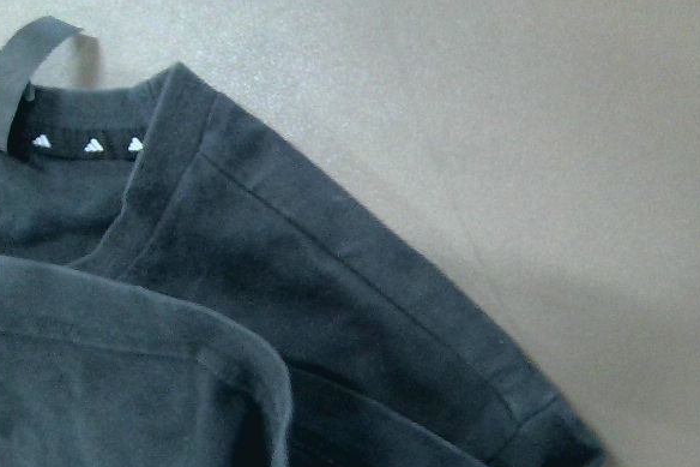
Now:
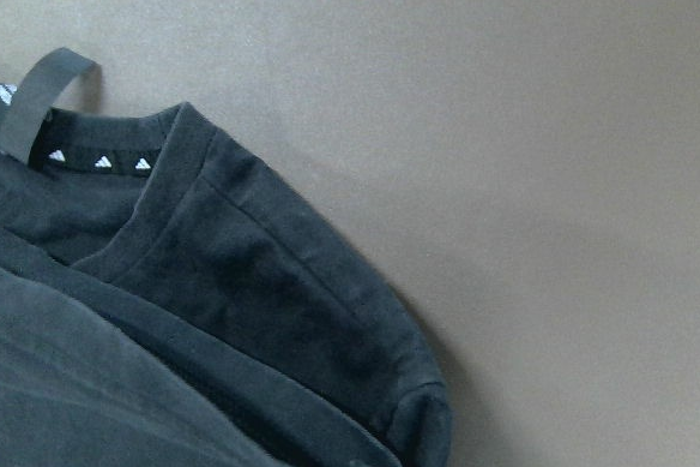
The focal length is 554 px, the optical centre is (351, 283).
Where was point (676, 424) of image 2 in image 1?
out of view
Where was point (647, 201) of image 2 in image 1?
out of view
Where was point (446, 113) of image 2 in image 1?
out of view
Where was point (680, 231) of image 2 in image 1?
out of view
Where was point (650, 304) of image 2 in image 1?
out of view
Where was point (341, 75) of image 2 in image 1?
out of view
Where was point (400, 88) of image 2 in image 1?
out of view
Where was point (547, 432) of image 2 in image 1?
out of view
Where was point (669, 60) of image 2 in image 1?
out of view
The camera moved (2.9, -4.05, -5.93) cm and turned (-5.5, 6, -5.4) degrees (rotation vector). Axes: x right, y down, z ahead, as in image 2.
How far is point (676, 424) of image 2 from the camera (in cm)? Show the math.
In image 1: out of view, so can't triangulate
Depth ≈ 19.7 cm
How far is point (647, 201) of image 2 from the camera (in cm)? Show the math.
In image 1: out of view, so can't triangulate
Depth ≈ 19.6 cm
